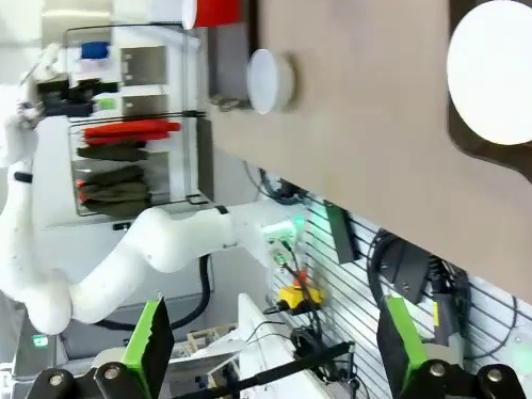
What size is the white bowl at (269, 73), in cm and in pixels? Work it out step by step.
Actual size ≈ 10.0 cm
Opposite edges: (271, 51), (271, 110)
Apparent size = 110 − 51 = 59 px
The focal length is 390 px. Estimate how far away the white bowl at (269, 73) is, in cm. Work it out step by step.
Distance = focal length × actual size ÷ apparent size = 390 × 10.0 ÷ 59 = 66.1 cm
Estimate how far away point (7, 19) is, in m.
3.168
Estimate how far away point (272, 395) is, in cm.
114.0
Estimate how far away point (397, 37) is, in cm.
41.4
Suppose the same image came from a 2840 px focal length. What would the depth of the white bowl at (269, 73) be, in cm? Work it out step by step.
Distance = focal length × actual size ÷ apparent size = 2840 × 10.0 ÷ 59 = 481.4 cm
